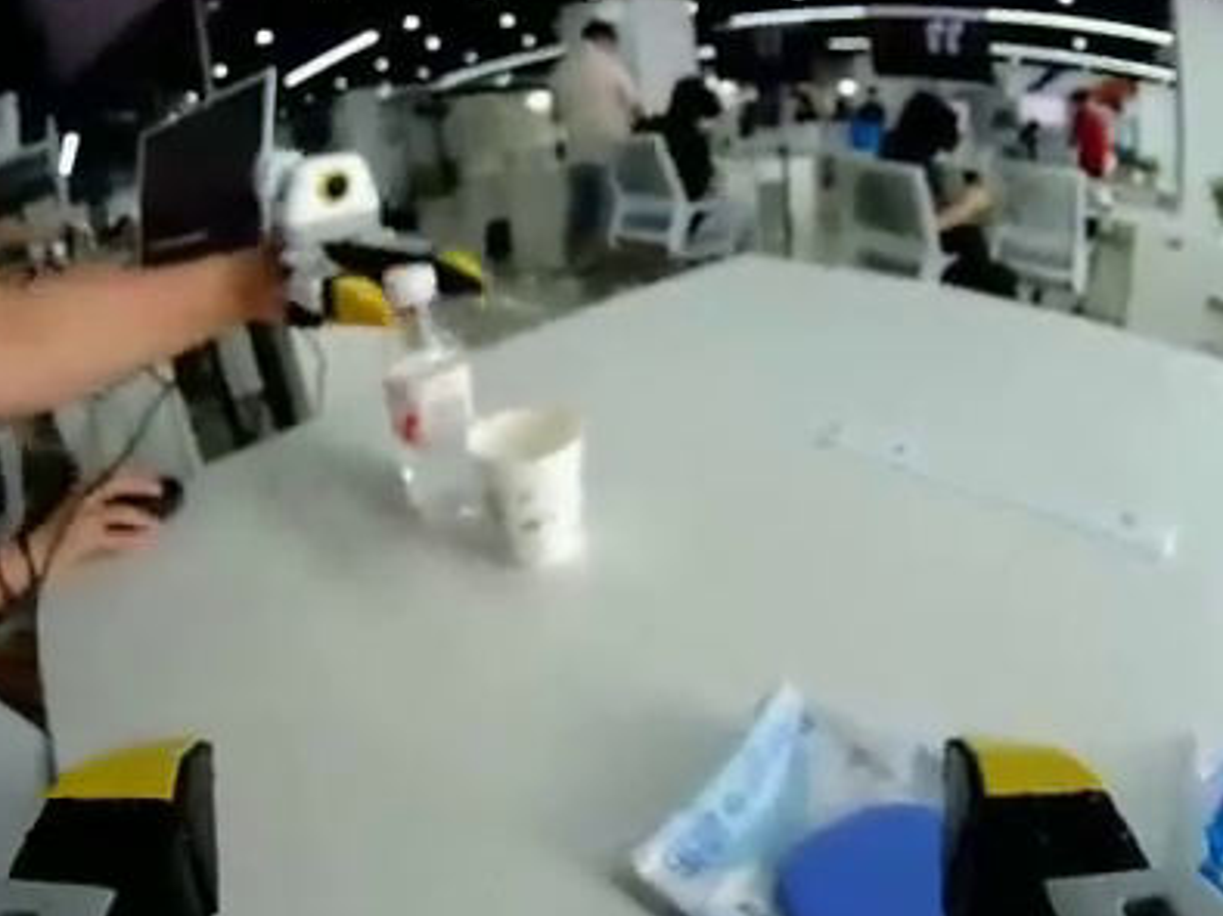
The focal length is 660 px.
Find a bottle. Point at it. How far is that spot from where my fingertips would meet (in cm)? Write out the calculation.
Where the fingertips would meet: pixel (623, 731), depth ≈ 12.8 cm
Bottle: pixel (426, 383), depth ≈ 41.1 cm
Ahead = object depth − fingertip depth = 41.1 − 12.8 = 28.3 cm
Right of the fingertips ≈ -10.1 cm
Down from the fingertips ≈ -10.6 cm
Straight-line distance = √(ahead² + right² + down²) = √(28.3² + (-10.1)² + (-10.6)²) = 31.9 cm
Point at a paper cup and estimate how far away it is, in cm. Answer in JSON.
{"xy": [538, 467], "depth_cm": 37.1}
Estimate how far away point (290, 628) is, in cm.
37.5
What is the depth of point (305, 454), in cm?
59.4
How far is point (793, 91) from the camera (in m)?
3.022
